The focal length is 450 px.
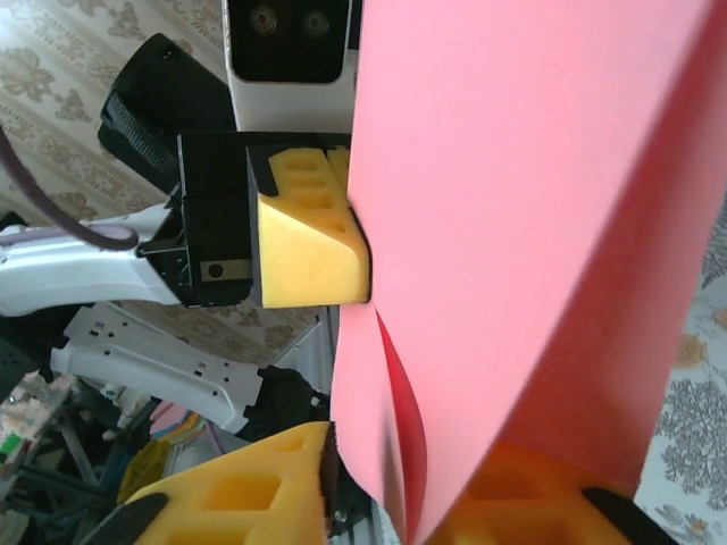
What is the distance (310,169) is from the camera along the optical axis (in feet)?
0.481

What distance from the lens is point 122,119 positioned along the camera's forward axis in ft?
0.726

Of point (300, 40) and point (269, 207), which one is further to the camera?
point (300, 40)

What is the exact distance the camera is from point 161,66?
8.52 inches

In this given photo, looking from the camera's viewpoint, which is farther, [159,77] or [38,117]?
[38,117]

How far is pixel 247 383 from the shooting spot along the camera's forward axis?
0.473 meters

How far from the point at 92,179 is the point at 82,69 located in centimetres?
15.2

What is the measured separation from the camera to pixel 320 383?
693 mm

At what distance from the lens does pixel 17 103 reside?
595 millimetres

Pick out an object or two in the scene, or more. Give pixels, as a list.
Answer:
- paper (534, 204)

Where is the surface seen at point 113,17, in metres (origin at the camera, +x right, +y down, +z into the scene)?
(-0.327, -0.328, 0.565)

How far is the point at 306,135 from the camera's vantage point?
0.173m

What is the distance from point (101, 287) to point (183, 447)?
0.761 meters

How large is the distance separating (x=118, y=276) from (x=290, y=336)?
56.6cm

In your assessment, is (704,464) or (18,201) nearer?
(704,464)

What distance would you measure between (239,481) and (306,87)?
0.466 ft

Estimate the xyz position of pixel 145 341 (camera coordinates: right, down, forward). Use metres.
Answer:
(-0.220, 0.069, 0.439)

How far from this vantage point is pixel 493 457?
0.238ft
